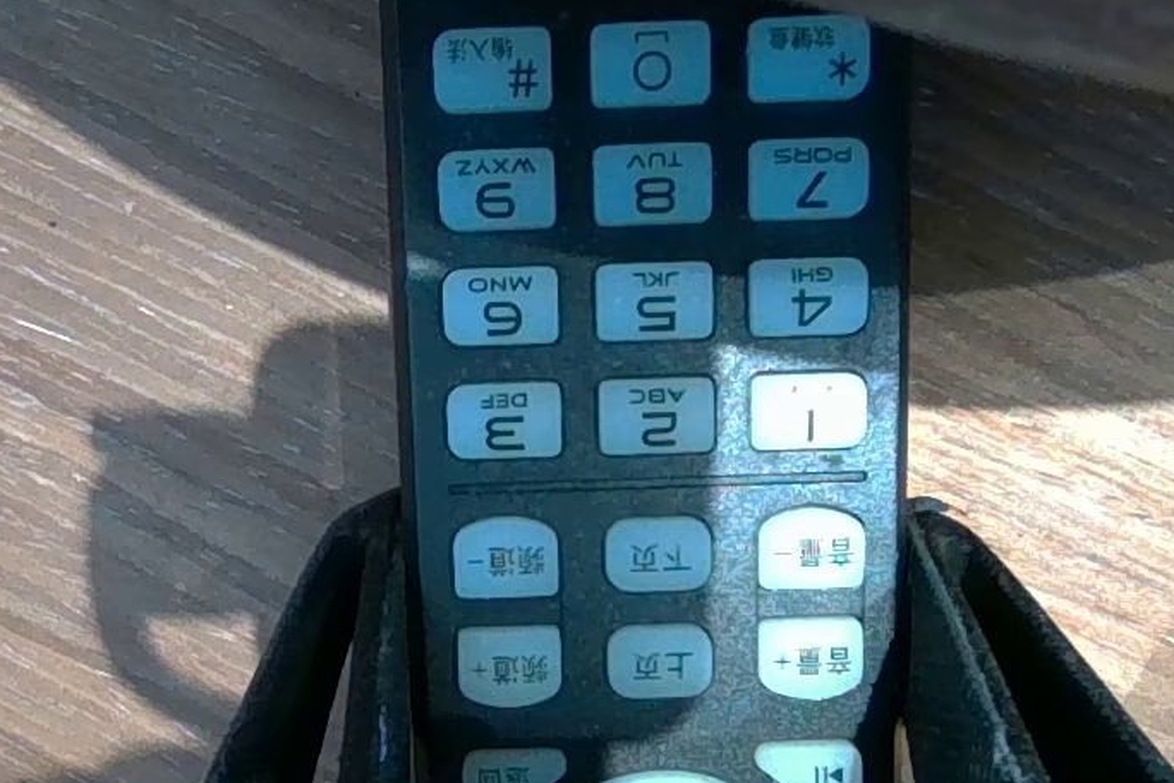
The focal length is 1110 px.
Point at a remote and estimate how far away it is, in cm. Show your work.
Pixel: (649, 323)
Opposite edges: (407, 546), (898, 546)
Span in the image = 898 − 407 = 491 px
Real span ≈ 4.0 cm
Depth = focal length × real span ÷ span in the image = 1110 × 4.0 ÷ 491 = 9.0 cm
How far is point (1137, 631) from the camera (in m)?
0.126
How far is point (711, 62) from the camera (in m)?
0.086
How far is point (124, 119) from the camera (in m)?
0.129
